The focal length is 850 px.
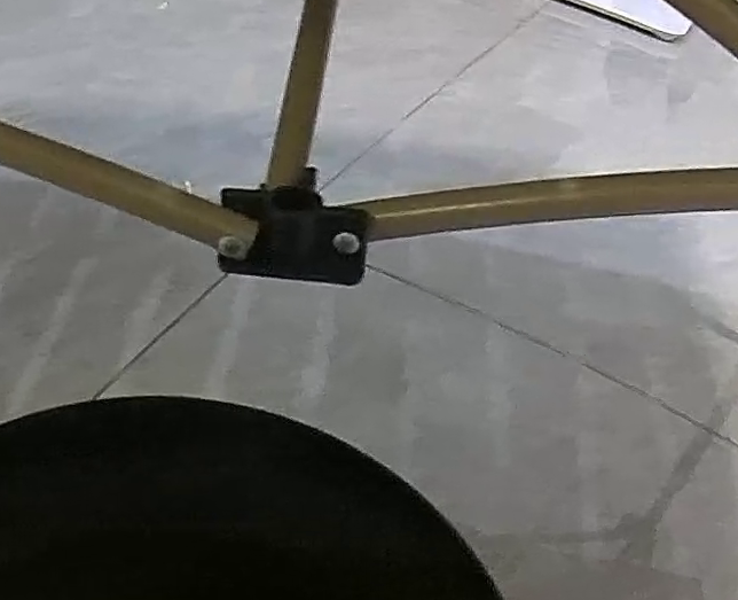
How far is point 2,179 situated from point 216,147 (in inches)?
9.35

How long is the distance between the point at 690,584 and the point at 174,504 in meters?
0.441

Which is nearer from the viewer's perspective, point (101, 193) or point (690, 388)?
point (101, 193)

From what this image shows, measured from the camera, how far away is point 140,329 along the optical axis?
0.702 m

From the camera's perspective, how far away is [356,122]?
3.387ft

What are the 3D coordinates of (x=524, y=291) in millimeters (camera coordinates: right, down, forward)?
(147, -12, 808)

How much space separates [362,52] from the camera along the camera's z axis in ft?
3.977

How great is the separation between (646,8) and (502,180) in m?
0.847

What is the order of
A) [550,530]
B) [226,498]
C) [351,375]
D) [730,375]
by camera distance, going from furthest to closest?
[730,375], [351,375], [550,530], [226,498]

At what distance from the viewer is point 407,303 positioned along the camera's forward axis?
0.769 metres

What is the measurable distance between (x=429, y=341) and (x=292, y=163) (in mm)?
442

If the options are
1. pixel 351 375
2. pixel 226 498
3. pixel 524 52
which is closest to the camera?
pixel 226 498

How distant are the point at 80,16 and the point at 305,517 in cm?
118.8

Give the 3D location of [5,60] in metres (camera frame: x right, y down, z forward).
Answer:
(-0.496, -0.372, 1.129)

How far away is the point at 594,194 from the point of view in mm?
271

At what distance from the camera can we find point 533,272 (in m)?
0.836

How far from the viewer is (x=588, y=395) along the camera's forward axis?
71.4cm

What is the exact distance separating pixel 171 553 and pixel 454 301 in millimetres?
501

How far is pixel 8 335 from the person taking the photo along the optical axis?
26.83 inches

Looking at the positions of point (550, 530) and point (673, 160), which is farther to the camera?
point (673, 160)

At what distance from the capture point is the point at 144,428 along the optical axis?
0.274 meters

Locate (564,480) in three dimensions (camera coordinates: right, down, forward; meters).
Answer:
(0.153, 0.131, 0.638)

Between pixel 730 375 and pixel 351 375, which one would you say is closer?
pixel 351 375
